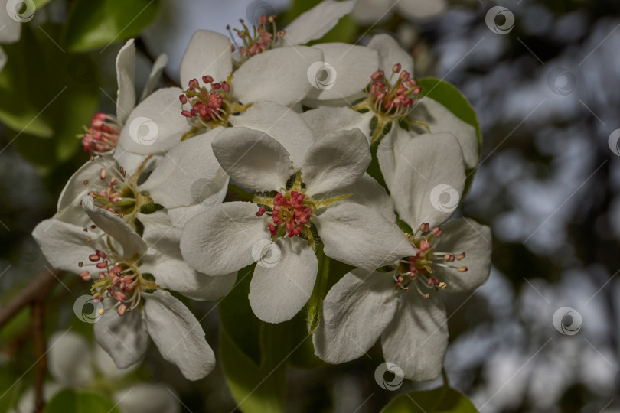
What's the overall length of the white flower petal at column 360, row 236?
Maybe 14 mm.
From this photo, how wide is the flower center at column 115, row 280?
I'd put it at 10 mm.
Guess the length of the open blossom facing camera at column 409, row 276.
That's around 34 mm.
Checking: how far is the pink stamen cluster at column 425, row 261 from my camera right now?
128 mm.
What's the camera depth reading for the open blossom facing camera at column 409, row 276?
Estimated at 128 mm.
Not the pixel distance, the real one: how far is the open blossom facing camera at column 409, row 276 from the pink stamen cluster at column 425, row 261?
roughly 3 mm
